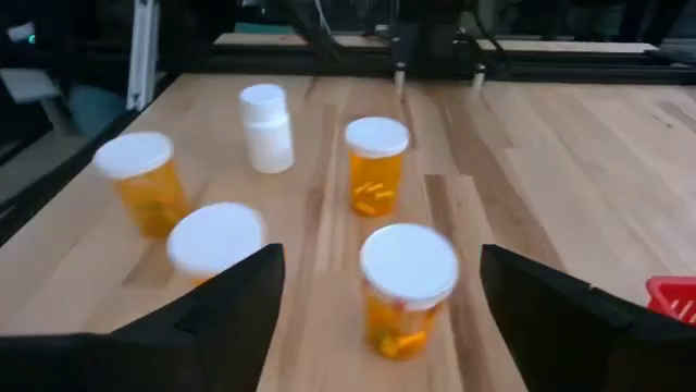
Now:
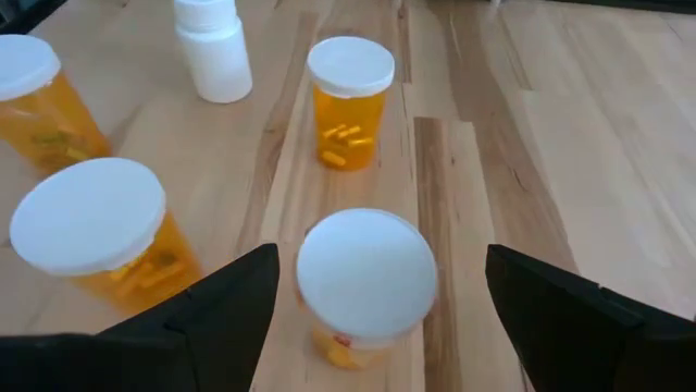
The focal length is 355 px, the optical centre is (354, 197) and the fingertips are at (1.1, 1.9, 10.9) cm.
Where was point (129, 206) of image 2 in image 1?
[241, 233]
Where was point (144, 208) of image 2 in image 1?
[251, 234]
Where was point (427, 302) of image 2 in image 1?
[454, 278]
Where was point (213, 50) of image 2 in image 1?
[269, 135]
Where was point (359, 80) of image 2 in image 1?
[384, 145]
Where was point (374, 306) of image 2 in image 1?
[417, 281]
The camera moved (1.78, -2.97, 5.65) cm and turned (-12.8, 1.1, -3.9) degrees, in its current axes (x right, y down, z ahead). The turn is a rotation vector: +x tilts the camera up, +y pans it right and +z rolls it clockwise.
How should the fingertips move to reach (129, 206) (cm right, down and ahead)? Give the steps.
Same point in image 1: (241, 233)
Lens distortion: small
Without the rotation = (241, 233) rotated by (12.8, -1.1, 3.9) degrees = (233, 145)
Shift in x = 233 - 129 = 104 px
Pixels from centre = 233 - 354 = -121 px
Depth = (focal length · move right - pixels from centre · move ahead) / shift = (355 · 1.78 - (-121) · 5.65) / 104 = (631.9 - (-683.65)) / 104 = 1315.55 / 104 = 12.6 cm
Right of the camera = (x - centre x) · depth / focal length = (129 - 354) · 12.6 / 355 = -8.0 cm
Down from the camera = (y - centre y) · depth / focal length = (206 - 197) · 12.6 / 355 = 0.3 cm
From the fingertips = (right, down, depth) - fingertips = (-8.0, 0.3, 12.6) - (1.1, 1.9, 10.9) = (-9.1, -1.6, 1.7) cm
If I closed now, would that point be between the fingertips? no
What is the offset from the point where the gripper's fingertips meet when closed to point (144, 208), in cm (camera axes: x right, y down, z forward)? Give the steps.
Same point in image 1: (251, 234)
Lens distortion: small
Without the rotation = (251, 234) rotated by (12.8, -1.1, 3.9) degrees = (244, 147)
Shift in x = 244 - 144 = 100 px
Pixels from centre = 244 - 354 = -110 px
Depth = (focal length · move right - pixels from centre · move ahead) / shift = (355 · 1.78 - (-110) · 5.65) / 100 = (631.9 - (-621.5)) / 100 = 1253.4 / 100 = 12.5 cm
Right of the camera = (x - centre x) · depth / focal length = (144 - 354) · 12.5 / 355 = -7.4 cm
Down from the camera = (y - centre y) · depth / focal length = (208 - 197) · 12.5 / 355 = 0.4 cm
From the fingertips = (right, down, depth) - fingertips = (-7.4, 0.4, 12.5) - (1.1, 1.9, 10.9) = (-8.5, -1.5, 1.6) cm
If I closed now, would that point be between the fingertips? no
